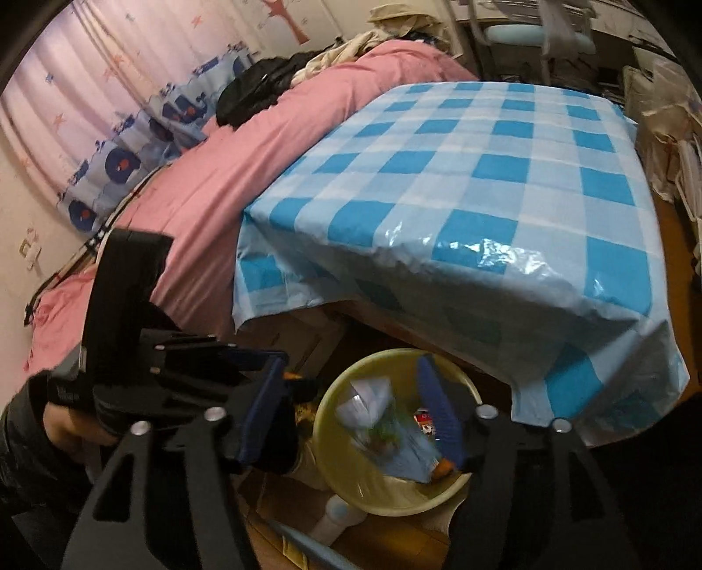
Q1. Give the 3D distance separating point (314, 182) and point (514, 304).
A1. 27.7 centimetres

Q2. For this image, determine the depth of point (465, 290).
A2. 17.1 centimetres

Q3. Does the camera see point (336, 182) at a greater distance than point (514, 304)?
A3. yes

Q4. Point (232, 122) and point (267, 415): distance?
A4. 124.1 centimetres

